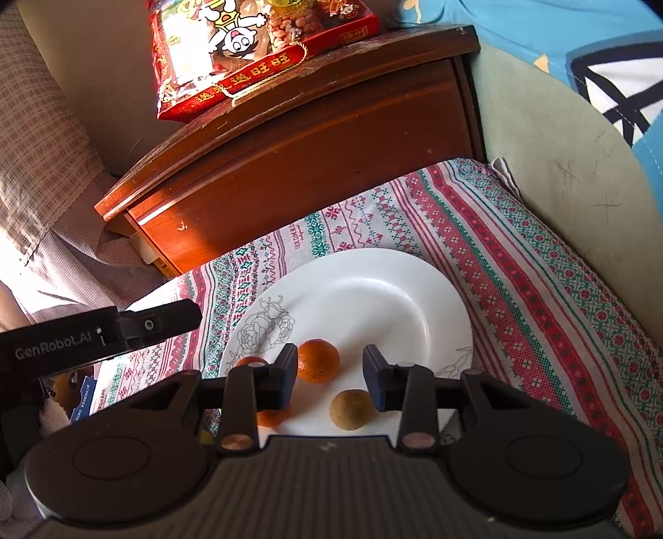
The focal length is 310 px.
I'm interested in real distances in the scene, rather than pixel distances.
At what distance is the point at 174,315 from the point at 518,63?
301 mm

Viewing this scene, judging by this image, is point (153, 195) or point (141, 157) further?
point (141, 157)

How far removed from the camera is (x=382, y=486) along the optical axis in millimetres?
44

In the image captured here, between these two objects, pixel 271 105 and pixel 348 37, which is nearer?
pixel 271 105

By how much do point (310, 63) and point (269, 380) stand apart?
0.365m

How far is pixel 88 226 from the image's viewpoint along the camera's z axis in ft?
1.494

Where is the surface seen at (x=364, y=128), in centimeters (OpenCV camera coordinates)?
(3.9, -15.8, 29.4)

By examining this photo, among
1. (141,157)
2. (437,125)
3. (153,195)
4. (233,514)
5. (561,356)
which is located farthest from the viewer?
(141,157)

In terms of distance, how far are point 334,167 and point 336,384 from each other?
229 millimetres

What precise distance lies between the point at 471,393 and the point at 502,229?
0.703ft

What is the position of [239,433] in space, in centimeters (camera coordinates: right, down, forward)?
(-1.9, 3.4, 6.0)

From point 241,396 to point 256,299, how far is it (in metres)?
0.223

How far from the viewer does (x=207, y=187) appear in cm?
32.8

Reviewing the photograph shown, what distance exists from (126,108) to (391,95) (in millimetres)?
689

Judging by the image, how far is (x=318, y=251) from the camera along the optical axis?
324mm

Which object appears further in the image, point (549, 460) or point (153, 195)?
point (153, 195)

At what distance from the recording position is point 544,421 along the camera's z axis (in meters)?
0.054

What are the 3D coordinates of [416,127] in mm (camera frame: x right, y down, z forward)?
(95, -163, 295)

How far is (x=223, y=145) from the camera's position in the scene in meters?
0.292

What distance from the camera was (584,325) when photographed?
0.150 metres

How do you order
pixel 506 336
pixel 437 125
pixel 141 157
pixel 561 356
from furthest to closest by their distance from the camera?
pixel 141 157, pixel 437 125, pixel 506 336, pixel 561 356

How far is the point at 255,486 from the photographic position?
4.4 centimetres

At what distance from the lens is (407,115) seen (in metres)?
0.285
